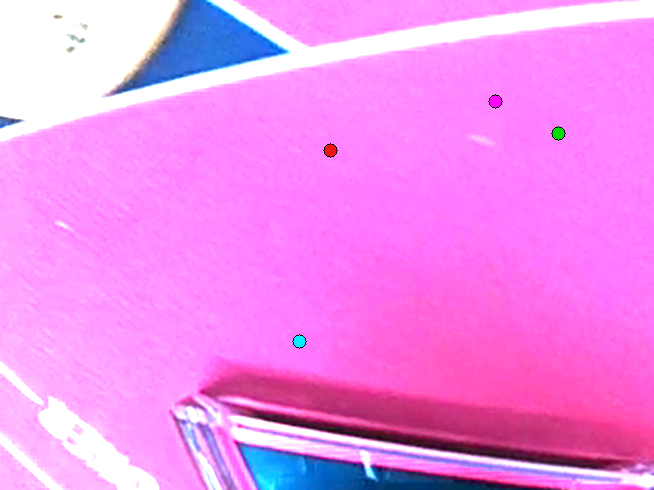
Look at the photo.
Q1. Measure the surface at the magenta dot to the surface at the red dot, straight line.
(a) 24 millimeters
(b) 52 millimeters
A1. (a) 24 millimeters

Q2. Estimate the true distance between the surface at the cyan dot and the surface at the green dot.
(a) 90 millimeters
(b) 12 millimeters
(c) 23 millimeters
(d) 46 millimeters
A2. (d) 46 millimeters

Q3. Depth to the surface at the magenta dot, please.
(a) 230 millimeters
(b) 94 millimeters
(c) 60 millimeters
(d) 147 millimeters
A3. (b) 94 millimeters

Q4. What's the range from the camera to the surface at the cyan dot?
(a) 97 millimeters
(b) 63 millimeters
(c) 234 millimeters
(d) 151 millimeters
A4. (a) 97 millimeters

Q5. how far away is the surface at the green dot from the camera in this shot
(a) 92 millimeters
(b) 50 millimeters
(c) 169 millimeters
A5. (a) 92 millimeters

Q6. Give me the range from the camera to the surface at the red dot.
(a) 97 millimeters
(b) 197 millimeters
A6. (a) 97 millimeters

